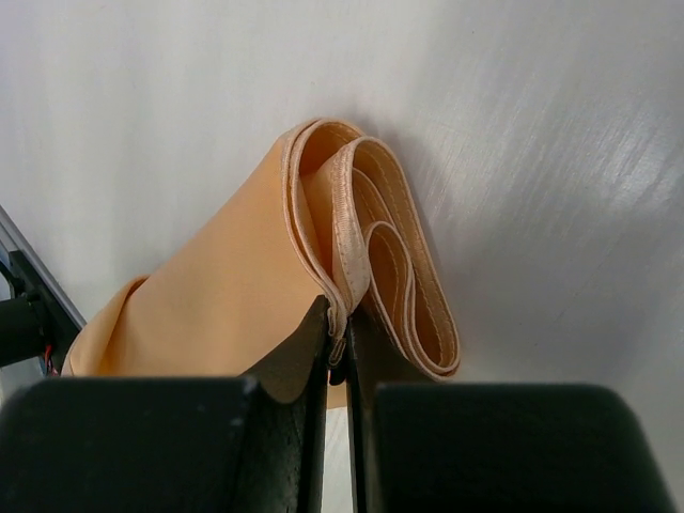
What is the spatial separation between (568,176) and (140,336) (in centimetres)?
23.6

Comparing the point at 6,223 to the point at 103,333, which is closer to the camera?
the point at 103,333

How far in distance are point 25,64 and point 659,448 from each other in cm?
45.8

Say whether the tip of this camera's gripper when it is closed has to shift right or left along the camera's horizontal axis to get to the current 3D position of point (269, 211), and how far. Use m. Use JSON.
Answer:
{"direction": "left", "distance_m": 0.026}

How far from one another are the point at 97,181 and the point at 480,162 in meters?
0.277

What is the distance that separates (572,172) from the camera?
0.340ft

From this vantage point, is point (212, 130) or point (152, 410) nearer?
point (152, 410)

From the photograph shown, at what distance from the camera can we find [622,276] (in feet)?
0.331

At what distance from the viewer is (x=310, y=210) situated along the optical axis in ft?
0.443

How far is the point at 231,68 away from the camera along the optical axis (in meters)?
0.179

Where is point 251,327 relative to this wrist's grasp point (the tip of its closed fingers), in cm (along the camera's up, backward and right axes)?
(-1.4, -3.9, -3.9)

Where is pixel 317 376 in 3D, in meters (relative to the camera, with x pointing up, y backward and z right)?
(-0.027, -0.094, -0.006)

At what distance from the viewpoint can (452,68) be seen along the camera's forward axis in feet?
0.387

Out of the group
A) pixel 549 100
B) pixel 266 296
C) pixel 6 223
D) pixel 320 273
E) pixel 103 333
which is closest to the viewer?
pixel 549 100

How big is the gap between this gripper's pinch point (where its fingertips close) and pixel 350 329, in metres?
0.037

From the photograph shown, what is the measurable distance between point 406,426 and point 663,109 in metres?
0.096

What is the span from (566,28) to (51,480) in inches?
4.84

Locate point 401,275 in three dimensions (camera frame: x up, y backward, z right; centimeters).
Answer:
(-0.6, -13.1, 1.8)

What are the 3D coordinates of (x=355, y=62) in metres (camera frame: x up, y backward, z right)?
(0.064, -0.138, 0.004)

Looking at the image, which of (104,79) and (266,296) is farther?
(104,79)

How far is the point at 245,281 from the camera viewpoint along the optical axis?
18.4cm

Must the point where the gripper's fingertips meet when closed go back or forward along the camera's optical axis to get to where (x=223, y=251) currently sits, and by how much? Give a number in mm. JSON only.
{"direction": "forward", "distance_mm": 39}

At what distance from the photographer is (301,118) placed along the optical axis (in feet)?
0.518

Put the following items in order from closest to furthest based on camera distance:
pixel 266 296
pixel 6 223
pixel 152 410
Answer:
pixel 152 410
pixel 266 296
pixel 6 223

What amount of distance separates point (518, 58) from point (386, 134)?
4.4 centimetres

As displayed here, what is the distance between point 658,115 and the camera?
0.091 m

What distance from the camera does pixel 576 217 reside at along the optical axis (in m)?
0.105
